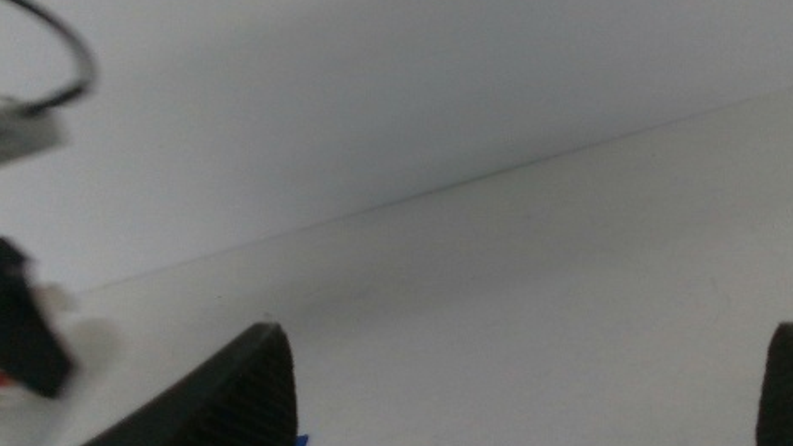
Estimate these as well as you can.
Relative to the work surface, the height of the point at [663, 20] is 9.0 cm.
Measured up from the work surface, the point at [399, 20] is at 15.4 cm.
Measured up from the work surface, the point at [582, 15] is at 11.3 cm.
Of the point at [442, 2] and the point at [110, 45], the point at [442, 2] is lower.
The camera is 26.8 cm above the work surface.
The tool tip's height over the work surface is 19.0 cm.
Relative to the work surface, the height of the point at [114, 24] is 22.0 cm.
